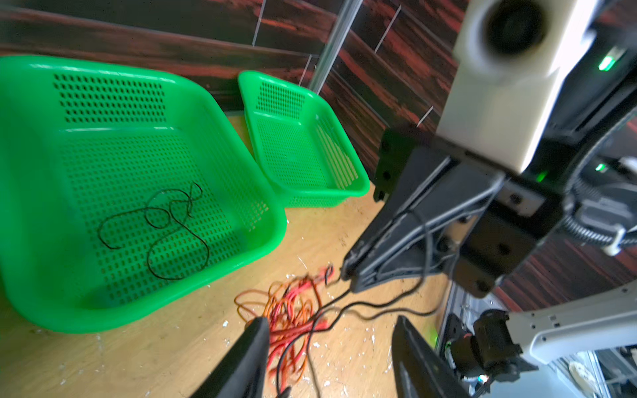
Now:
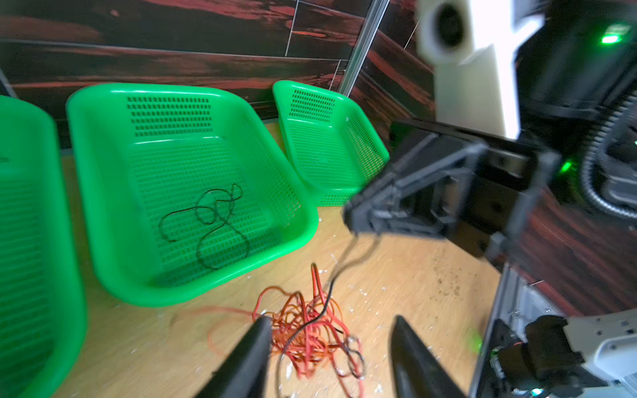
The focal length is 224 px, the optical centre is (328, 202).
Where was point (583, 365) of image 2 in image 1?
[521, 355]
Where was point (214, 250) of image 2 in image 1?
[168, 257]
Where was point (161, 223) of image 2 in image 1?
[100, 227]
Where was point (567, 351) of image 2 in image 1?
[509, 344]
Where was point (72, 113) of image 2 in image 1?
out of view
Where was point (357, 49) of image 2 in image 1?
[328, 46]
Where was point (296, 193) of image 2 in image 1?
[263, 195]
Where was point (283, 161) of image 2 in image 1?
[249, 160]
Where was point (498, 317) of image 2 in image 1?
[451, 312]
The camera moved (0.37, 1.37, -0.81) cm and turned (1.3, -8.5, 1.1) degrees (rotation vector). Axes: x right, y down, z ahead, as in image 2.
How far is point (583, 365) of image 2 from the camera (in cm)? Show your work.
Match in image 1: (521, 355)
Lens distortion: small, but non-square pixels can throw off triangulation
Estimated depth ~ 30.8 cm
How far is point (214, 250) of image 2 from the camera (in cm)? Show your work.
Match in image 1: (168, 257)
Lens distortion: small
With the camera's turn undone = (168, 257) rotated by (-1.3, 8.5, -1.1) degrees = (214, 260)
Parallax in y = 260 - 250 = 10 px
Pixels from centre = 260 - 202 = 58 px
Depth = (focal length * move down - pixels from centre * move ahead) / parallax = (224 * 1.37 - 58 * (-0.81)) / 10 = (306.88 - (-46.98)) / 10 = 353.86 / 10 = 35.4 cm
